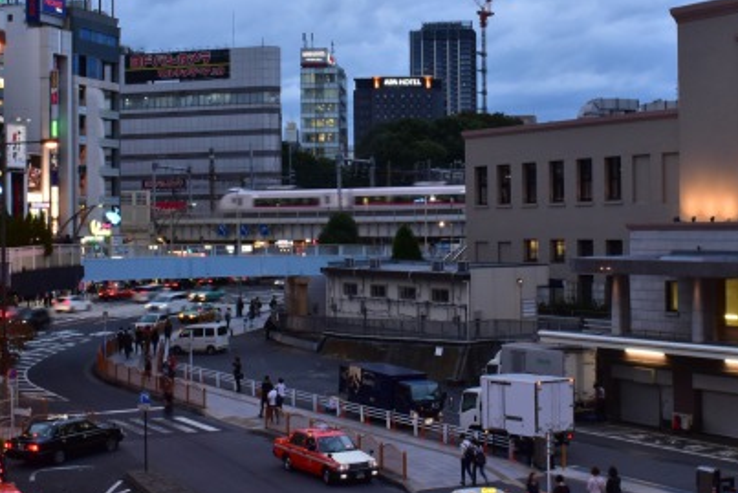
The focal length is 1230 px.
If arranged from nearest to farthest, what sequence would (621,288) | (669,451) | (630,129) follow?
(669,451) → (621,288) → (630,129)

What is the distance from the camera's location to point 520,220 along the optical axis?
73.4 m

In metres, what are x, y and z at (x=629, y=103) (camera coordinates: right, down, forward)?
(16.53, -9.07, 77.40)

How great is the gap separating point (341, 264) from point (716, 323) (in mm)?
36350

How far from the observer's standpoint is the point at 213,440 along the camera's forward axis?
145ft

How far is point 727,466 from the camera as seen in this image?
38.7 metres

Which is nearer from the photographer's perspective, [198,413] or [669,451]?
[669,451]

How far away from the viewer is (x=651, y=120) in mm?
63241

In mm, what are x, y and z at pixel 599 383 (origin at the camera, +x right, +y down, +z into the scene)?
(9447, 5624, 50261)

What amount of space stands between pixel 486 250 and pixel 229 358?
17.0 meters

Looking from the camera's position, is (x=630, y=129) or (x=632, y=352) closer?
(x=632, y=352)

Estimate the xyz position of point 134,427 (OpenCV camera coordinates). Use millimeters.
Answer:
(-8854, 6852, 47402)

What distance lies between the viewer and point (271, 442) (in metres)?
43.9

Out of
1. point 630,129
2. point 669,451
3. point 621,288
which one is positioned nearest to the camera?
point 669,451

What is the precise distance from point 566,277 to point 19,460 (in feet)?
122

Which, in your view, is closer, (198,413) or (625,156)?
(198,413)

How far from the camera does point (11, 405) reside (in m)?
45.5

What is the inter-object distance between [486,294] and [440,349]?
3971 mm

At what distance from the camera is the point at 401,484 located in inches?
1400

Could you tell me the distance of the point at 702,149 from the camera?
51178mm

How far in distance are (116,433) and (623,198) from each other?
110ft

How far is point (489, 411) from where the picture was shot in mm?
39813

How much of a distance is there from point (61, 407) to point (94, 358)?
64.5 feet
